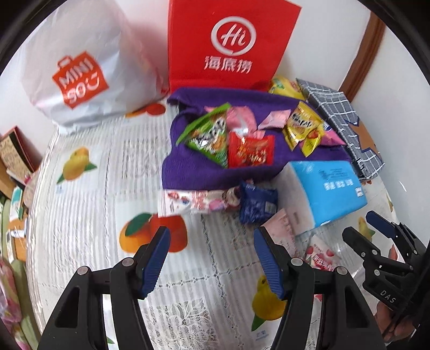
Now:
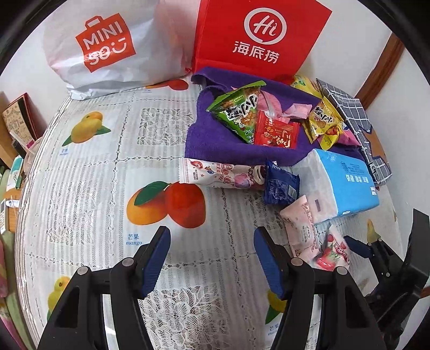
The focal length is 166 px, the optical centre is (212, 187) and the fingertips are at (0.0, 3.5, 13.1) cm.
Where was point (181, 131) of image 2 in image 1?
[160, 160]
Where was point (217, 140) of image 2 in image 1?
[190, 169]
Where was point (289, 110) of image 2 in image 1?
[266, 120]
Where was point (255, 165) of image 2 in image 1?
[229, 189]
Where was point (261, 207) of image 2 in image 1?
[240, 226]
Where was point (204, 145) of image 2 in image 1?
[179, 175]
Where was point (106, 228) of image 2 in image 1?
[105, 258]
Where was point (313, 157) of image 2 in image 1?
[288, 170]
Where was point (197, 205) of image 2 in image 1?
[179, 231]
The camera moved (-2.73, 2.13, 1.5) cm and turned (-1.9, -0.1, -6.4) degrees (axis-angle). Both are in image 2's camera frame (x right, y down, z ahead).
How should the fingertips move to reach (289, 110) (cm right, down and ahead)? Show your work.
Match in image 1: (266, 120)
Lens distortion: too large to triangulate
Depth by eye: about 25.9 cm
Right of the camera: about 14.2 cm
Down from the camera: about -14.1 cm
Offset = (right, down, depth) - fingertips = (14.2, -14.1, 25.9) - (0.0, 3.5, 13.1) = (14.2, -17.6, 12.8) cm
Between the fingers? no
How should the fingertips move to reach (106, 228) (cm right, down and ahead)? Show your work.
Match in image 1: (105, 258)
Lens distortion: too large to triangulate
Depth by eye: about 13.8 cm
Right of the camera: about -10.6 cm
Down from the camera: about 4.2 cm
Offset = (right, down, depth) - fingertips = (-10.6, 4.2, 13.8) - (0.0, 3.5, 13.1) = (-10.6, 0.7, 0.7) cm
Between the fingers? no
